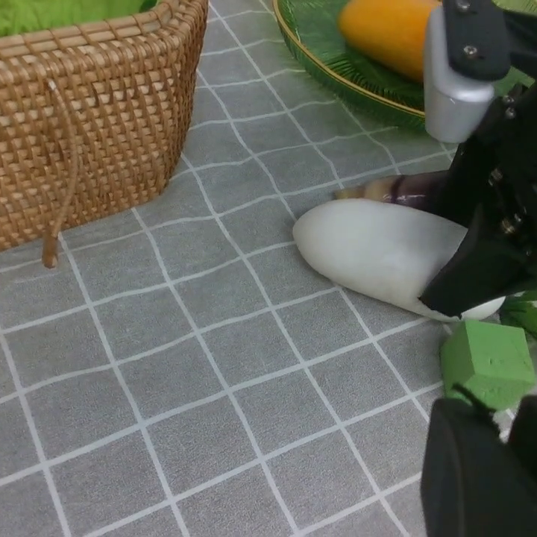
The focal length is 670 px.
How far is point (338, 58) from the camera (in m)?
0.522
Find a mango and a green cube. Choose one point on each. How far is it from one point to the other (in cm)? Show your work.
Mango: pixel (385, 26), depth ≈ 49.3 cm
Green cube: pixel (485, 362), depth ≈ 34.7 cm
Gap in the image plane ≈ 22.7 cm
Depth gap = 49.3 - 34.7 = 14.6 cm
Distance = √(gap in the image plane² + depth gap²) = √(22.7² + 14.6²) = 27.0 cm
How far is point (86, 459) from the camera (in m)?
0.324
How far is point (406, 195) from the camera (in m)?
0.406
